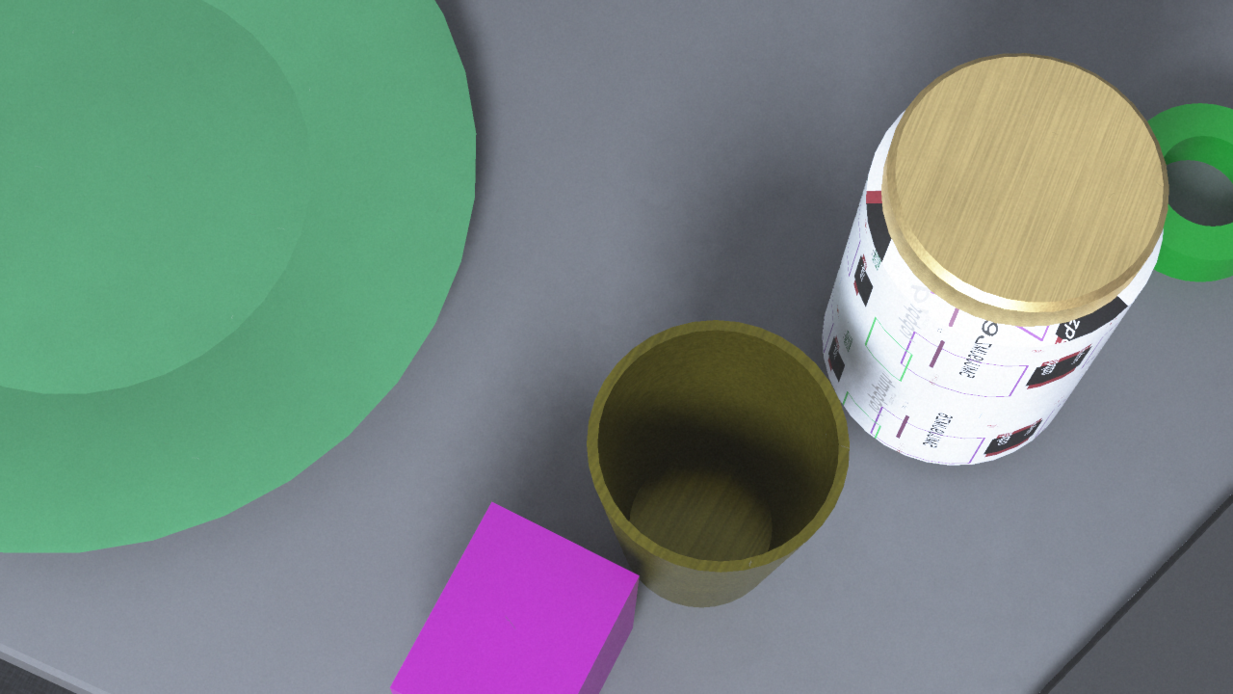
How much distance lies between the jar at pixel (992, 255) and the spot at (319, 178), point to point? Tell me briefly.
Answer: Around 24.7cm.
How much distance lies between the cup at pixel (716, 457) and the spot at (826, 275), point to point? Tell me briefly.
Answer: Around 7.4cm.
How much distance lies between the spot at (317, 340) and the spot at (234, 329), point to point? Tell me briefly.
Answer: Around 2.9cm.
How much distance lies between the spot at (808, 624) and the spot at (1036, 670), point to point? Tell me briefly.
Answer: Around 7.1cm.
